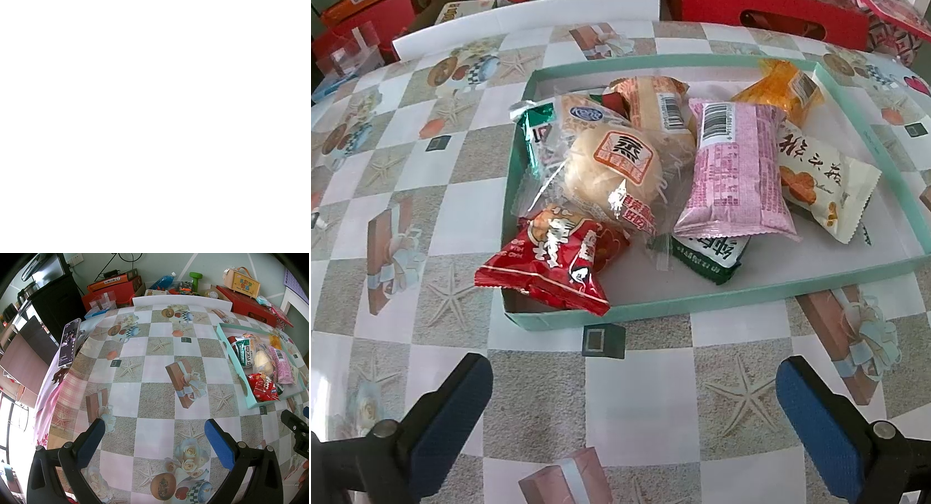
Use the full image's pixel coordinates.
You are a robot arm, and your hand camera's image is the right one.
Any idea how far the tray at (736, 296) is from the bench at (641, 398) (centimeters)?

7.8 cm

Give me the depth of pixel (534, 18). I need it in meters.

0.375 m

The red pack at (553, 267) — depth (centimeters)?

16.6 cm

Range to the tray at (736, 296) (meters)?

0.183 m

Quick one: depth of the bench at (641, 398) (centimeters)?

17.7 cm

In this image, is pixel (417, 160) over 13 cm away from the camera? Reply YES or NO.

YES

